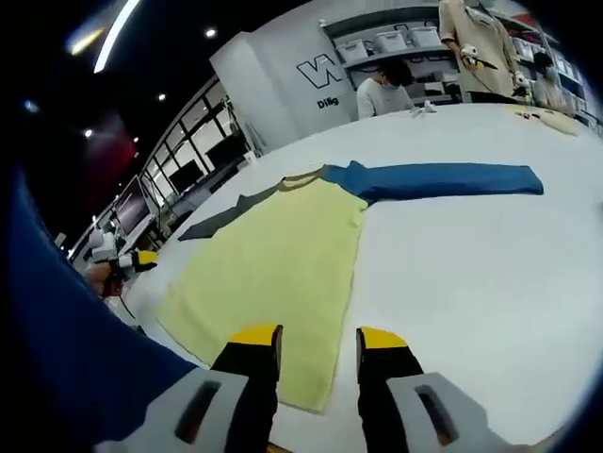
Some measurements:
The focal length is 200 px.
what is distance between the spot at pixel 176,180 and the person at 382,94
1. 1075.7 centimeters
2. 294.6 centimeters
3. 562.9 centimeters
2

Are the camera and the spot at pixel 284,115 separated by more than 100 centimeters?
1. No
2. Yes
2

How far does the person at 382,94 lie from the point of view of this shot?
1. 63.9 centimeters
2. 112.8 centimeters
2

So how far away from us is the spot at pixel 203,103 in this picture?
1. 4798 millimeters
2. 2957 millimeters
2

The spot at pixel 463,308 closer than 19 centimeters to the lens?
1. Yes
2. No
1

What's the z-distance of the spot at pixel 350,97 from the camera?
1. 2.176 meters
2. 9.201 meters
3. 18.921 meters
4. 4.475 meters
1

